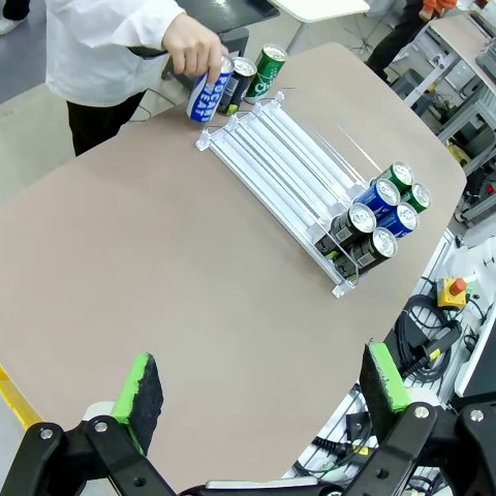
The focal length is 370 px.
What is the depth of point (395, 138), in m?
0.90
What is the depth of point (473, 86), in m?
2.83
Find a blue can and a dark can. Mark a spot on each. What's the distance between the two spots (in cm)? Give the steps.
Blue can: pixel (380, 196), depth ≈ 57.6 cm
Dark can: pixel (245, 67), depth ≈ 63.1 cm
Gap in the image plane ≈ 33.1 cm
Depth gap = 63.1 - 57.6 = 5.5 cm
Distance = √(gap in the image plane² + depth gap²) = √(33.1² + 5.5²) = 33.6 cm
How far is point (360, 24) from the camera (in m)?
2.95
